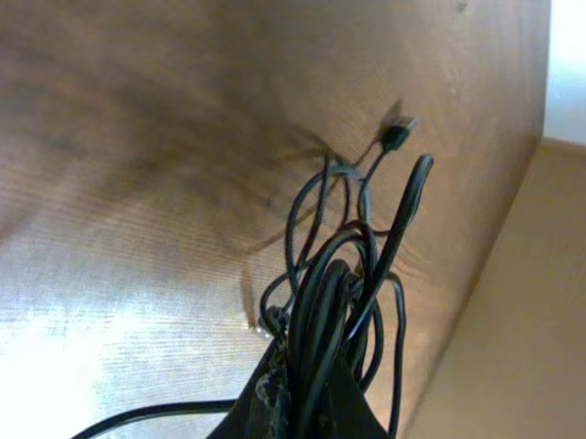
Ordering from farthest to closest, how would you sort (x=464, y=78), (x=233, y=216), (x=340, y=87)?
(x=464, y=78) > (x=340, y=87) > (x=233, y=216)

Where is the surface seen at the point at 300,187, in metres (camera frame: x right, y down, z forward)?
(0.005, -0.018, 0.223)

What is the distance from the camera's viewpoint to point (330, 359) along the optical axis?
8.0 centimetres

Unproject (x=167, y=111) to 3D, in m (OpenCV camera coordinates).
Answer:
(-0.045, -0.039, 0.144)

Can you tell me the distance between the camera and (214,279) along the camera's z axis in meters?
0.20

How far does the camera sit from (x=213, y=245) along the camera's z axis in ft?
0.61

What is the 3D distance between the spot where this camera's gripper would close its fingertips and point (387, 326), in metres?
0.38

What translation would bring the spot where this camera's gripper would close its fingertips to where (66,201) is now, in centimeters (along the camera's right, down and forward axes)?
(-7.5, -4.0, 3.4)

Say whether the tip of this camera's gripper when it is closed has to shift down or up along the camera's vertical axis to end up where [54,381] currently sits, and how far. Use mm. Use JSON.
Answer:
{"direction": "down", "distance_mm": 26}

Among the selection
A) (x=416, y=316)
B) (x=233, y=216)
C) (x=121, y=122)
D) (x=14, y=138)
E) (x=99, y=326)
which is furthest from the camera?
(x=416, y=316)

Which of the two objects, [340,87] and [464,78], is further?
[464,78]

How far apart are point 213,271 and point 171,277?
0.078 feet

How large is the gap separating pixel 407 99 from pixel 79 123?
8.94 inches

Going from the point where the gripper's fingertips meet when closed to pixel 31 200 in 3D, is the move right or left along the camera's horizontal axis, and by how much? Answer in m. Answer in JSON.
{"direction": "left", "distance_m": 0.081}

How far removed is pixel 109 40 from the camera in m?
0.12

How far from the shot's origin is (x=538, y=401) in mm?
756

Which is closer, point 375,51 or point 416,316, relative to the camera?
point 375,51

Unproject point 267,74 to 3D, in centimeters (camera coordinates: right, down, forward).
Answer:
(-1.1, -6.4, 17.5)

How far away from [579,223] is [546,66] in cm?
35.7

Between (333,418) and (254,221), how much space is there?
148 millimetres

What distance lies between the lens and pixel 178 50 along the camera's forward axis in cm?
13.9

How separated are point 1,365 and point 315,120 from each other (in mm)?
167

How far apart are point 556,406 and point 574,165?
1.653ft

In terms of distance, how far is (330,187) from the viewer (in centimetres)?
24.7

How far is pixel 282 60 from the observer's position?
17.8 centimetres

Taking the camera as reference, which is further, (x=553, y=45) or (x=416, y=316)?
(x=553, y=45)

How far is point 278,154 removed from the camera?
198 millimetres
